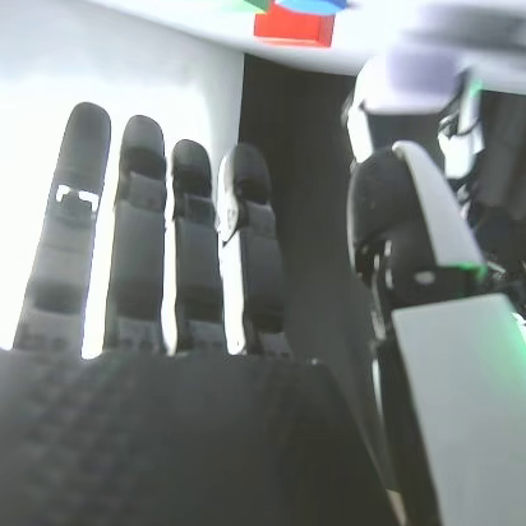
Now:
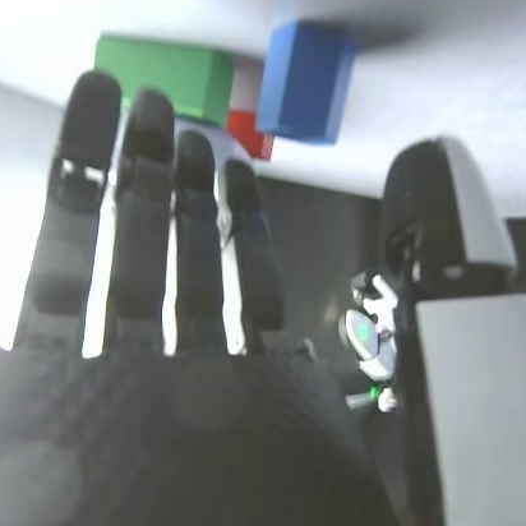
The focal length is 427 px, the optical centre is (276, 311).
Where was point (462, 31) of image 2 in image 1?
out of view
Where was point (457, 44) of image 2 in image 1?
out of view
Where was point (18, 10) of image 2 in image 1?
out of view
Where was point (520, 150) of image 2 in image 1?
out of view
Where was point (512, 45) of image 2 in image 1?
out of view
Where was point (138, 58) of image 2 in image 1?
out of view
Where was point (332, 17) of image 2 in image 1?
out of view
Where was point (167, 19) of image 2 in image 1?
out of view
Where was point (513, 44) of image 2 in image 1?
out of view
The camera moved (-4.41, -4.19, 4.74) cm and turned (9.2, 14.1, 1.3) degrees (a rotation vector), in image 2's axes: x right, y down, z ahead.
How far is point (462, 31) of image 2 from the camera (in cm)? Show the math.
Match in image 1: out of view, so can't triangulate
Depth ~ 12.2 cm
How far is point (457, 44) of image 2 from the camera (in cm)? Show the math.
Match in image 1: out of view, so can't triangulate
Depth ~ 13.0 cm
